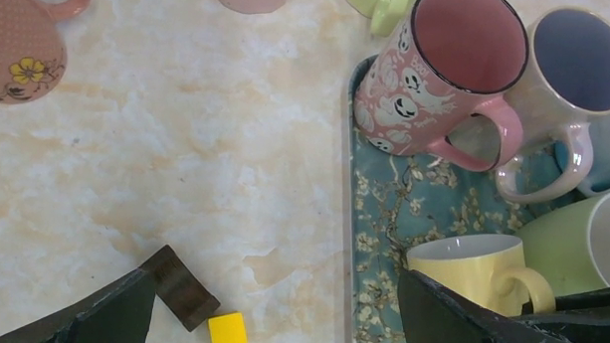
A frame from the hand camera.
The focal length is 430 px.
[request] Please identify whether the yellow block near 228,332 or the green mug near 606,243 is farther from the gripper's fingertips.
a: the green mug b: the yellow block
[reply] a
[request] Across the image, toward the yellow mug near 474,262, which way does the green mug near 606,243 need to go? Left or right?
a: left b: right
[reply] a
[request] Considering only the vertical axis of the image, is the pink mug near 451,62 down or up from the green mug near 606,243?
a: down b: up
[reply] b
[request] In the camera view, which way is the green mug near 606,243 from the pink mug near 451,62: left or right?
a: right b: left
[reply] a
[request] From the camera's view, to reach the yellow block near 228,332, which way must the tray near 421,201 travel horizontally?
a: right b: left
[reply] b
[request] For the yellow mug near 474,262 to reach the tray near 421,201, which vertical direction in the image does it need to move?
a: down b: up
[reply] b
